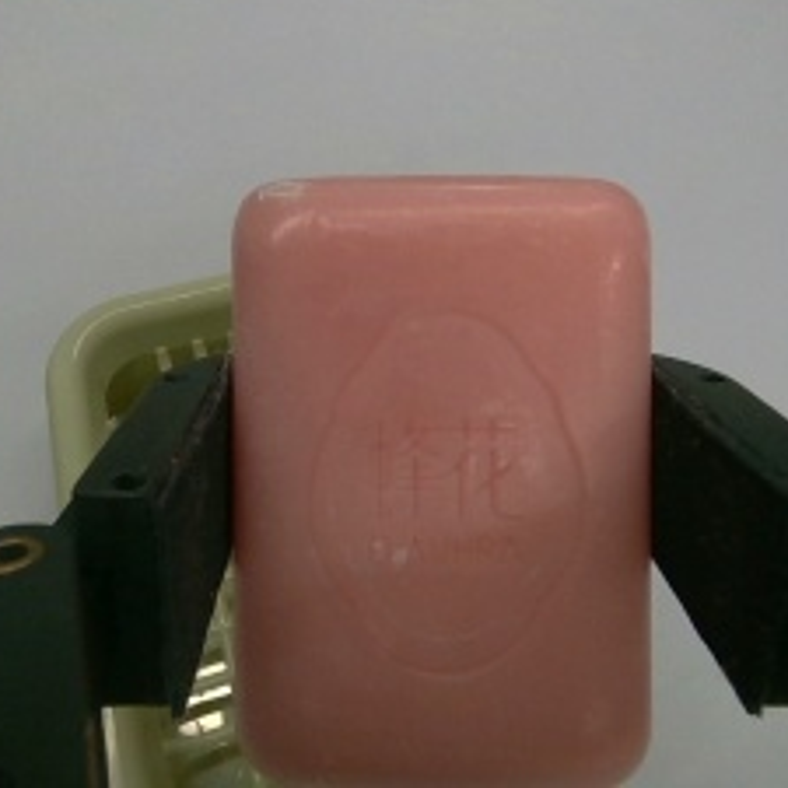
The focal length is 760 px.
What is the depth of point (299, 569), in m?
0.076
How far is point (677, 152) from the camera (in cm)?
25.3
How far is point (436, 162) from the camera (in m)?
0.245
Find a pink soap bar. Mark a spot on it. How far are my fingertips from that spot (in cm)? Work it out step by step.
Where the fingertips would meet: at (418, 418), depth ≈ 11.4 cm
Pink soap bar: at (443, 355), depth ≈ 7.6 cm
Ahead = object depth - fingertip depth = 7.6 - 11.4 = -3.8 cm
Right of the fingertips ≈ -0.1 cm
Down from the fingertips ≈ -0.9 cm
Total distance = sqrt(ahead^2 + right^2 + down^2) = sqrt((-3.8)^2 + (-0.1)^2 + (-0.9)^2) = 3.9 cm
